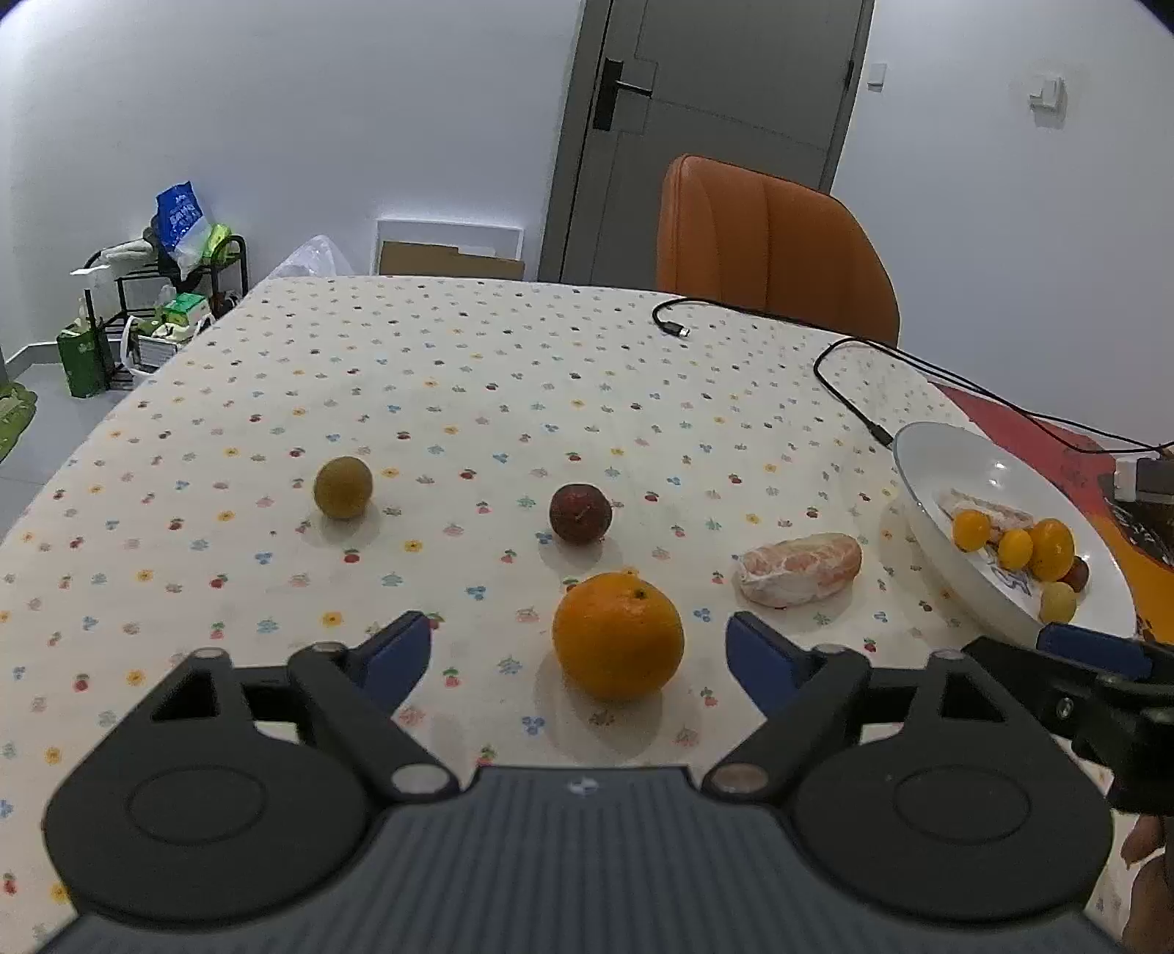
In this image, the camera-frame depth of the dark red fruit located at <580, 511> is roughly 22.1cm.
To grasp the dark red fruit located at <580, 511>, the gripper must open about 2.6cm.
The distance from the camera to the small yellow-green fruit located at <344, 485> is 21.0cm.
